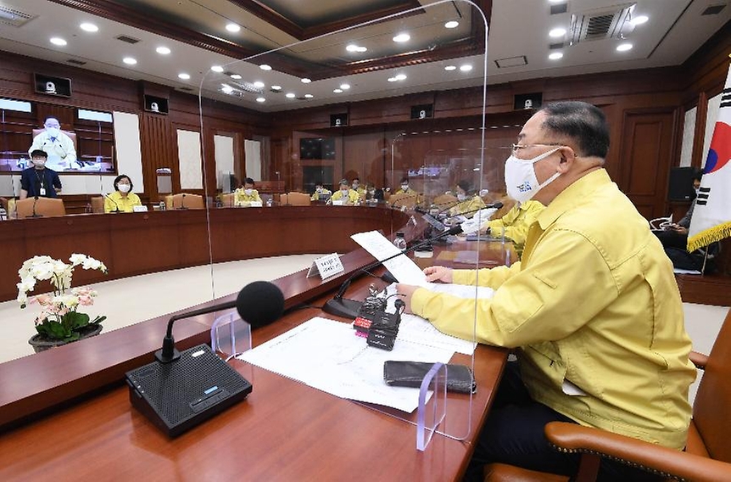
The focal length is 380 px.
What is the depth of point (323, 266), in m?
1.489
